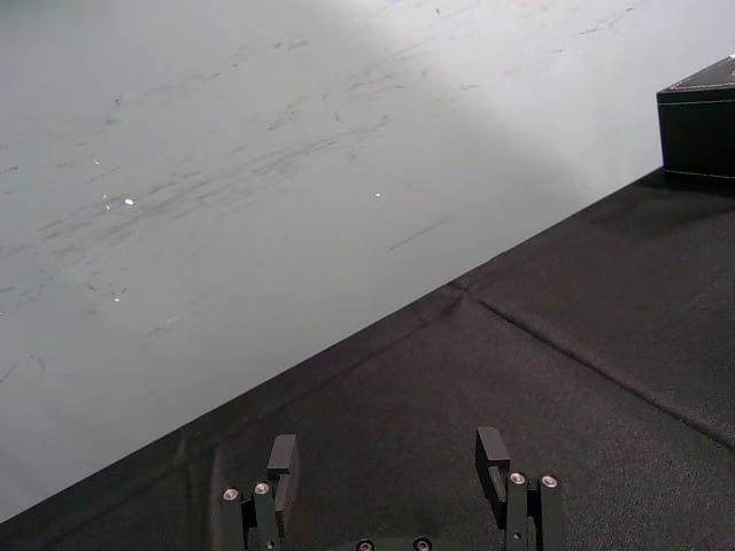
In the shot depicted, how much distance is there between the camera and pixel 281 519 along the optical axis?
0.504 ft

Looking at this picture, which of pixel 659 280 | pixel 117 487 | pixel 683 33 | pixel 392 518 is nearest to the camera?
pixel 392 518

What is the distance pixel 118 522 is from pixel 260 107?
482mm

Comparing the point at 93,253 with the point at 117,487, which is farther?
the point at 93,253

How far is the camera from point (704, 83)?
0.475m

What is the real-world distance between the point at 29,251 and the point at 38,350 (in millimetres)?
135

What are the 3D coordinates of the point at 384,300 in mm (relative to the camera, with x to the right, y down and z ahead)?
(19, 37, 689)

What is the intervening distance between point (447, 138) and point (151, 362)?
0.519 m

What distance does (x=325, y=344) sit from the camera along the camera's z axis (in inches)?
26.80

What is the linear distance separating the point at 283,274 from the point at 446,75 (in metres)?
0.355

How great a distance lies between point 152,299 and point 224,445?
24.5cm

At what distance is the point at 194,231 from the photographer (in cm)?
59.2

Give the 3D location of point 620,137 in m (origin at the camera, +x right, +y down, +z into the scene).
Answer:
(0.403, -0.225, 0.731)

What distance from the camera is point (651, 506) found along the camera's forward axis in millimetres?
228

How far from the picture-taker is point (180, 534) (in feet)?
1.259

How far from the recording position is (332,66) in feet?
1.908

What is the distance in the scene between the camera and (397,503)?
0.315 metres

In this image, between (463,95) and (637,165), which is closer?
(463,95)

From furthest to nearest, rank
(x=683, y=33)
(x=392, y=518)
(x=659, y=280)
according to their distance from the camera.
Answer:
(x=683, y=33)
(x=659, y=280)
(x=392, y=518)

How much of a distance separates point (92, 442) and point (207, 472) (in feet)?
1.025

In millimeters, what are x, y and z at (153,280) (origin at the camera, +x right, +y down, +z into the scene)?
(-287, 7, 598)

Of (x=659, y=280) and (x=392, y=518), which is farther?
(x=659, y=280)

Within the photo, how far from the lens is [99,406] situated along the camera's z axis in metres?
0.628
